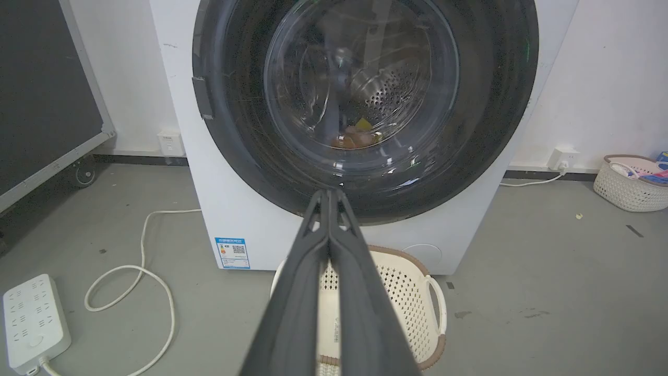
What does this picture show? A gripper points toward a white front-loading washing machine with a basket on the grey floor in front of it, a power strip to the left and another basket to the right.
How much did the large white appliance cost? The photo can't tell.
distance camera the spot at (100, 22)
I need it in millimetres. 818 mm.
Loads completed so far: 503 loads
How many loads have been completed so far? So far, 503 loads have been completed.
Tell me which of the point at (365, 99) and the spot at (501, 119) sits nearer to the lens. The spot at (501, 119).
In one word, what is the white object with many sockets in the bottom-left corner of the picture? Powerstrip
